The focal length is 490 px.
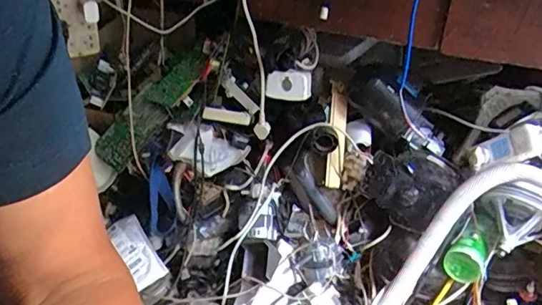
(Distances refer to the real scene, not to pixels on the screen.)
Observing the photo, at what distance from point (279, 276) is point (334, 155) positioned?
282 millimetres

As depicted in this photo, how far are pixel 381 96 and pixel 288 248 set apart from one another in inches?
14.73

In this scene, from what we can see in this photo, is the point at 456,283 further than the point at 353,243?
No

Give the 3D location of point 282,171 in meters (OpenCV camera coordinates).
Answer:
(0.028, 0.044, 1.142)

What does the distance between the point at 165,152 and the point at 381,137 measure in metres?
0.45

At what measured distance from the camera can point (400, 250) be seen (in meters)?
1.00

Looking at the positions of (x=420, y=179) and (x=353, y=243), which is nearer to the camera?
(x=420, y=179)

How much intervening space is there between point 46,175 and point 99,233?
2.51 inches

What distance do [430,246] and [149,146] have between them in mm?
587

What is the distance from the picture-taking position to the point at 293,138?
107.6cm

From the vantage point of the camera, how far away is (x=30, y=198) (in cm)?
27.4

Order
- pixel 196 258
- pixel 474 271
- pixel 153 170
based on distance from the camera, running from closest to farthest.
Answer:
pixel 474 271 < pixel 153 170 < pixel 196 258

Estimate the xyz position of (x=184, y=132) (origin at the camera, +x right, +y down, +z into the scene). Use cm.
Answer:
(-17.3, -3.9, 97.9)

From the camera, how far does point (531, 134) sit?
34.56 inches

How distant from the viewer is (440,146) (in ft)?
3.46

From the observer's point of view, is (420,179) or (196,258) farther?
(196,258)

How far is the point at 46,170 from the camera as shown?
11.06 inches

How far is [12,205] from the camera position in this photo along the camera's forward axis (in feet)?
0.88

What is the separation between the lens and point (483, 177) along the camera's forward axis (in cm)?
88.4

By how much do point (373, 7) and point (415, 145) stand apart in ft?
1.05

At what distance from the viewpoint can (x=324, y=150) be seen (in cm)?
100.8

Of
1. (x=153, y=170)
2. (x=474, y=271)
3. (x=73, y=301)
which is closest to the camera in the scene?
(x=73, y=301)

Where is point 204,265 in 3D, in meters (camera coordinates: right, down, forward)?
(-0.151, 0.254, 1.099)
